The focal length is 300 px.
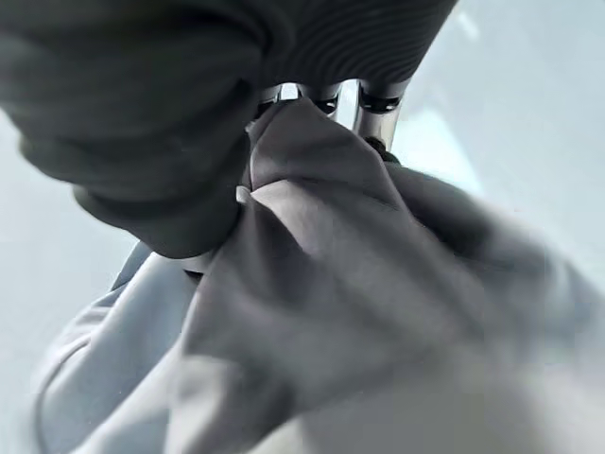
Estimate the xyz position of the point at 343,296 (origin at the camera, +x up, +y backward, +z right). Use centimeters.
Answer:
(-1.6, -8.4, 1.6)

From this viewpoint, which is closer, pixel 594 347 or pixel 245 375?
pixel 245 375

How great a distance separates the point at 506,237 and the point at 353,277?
0.207 ft

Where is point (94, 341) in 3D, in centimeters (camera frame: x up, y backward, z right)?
(-3.5, -10.4, -6.8)

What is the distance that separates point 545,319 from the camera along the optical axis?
4.12 inches

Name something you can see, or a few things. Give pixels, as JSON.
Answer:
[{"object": "grey garment", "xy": [359, 285]}]

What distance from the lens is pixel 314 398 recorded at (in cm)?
7.7

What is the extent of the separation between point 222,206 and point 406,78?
0.055 m

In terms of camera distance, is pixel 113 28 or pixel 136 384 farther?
pixel 136 384

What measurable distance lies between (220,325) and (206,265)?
17mm

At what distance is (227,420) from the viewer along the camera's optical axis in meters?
0.072

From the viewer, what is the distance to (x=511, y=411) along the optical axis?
0.083 metres

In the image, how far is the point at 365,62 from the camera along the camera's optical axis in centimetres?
6.1

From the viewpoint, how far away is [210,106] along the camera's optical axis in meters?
0.045

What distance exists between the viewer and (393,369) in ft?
0.267

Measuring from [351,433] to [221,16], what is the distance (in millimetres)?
90

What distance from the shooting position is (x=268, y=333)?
0.080 m
